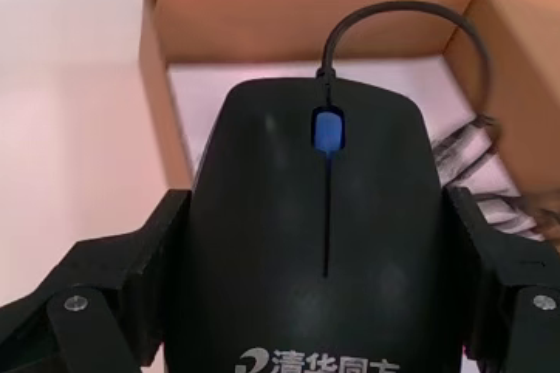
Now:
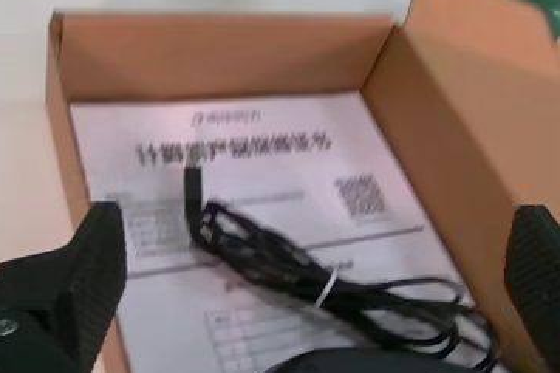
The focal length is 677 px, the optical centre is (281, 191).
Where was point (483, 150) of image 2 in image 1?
out of view
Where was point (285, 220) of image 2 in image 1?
hidden
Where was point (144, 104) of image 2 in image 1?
[232, 68]
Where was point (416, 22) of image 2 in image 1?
out of view
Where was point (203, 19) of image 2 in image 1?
out of view
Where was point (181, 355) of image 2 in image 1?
hidden
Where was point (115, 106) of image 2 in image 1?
[205, 69]
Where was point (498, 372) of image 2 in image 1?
out of view
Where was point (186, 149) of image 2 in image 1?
hidden
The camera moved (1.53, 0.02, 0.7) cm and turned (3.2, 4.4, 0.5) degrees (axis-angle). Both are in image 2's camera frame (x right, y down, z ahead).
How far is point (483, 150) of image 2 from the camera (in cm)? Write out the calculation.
Same point in image 1: out of view, so can't triangulate
Depth ≈ 29.8 cm
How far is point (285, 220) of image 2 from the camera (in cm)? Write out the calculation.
Same point in image 1: hidden, so can't triangulate
Depth ≈ 29.8 cm
